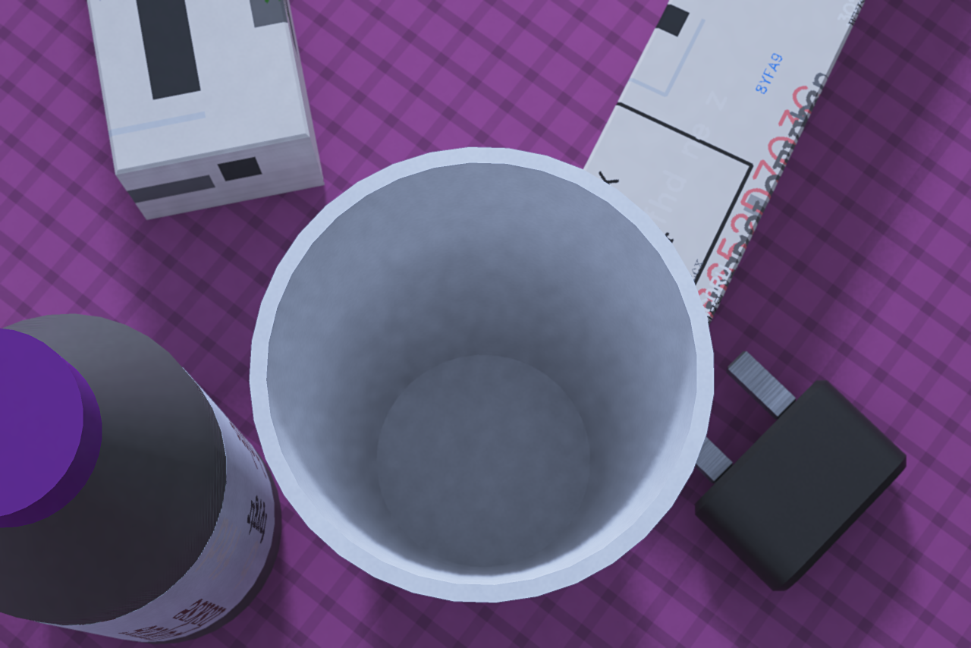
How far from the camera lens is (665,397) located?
31.8cm

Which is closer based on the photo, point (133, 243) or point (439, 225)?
point (439, 225)

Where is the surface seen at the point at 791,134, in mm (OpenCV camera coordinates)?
(71, -44, 387)

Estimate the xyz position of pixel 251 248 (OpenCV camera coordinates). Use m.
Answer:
(-0.059, -0.019, 0.417)

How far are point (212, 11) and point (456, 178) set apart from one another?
0.367 ft

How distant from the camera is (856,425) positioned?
1.271 feet

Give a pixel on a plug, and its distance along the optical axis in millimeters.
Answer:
[794,477], 384 millimeters

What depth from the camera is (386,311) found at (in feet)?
1.164

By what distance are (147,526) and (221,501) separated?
0.026 m

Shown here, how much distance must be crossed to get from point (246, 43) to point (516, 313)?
9.0 centimetres

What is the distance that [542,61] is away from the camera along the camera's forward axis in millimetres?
428

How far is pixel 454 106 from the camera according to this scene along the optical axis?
0.425m

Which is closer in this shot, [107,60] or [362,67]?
[107,60]

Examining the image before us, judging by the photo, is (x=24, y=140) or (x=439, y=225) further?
(x=24, y=140)

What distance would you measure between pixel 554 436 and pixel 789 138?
90 mm

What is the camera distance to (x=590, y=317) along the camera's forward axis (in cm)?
35.2

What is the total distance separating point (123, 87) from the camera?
1.268ft

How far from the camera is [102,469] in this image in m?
0.275
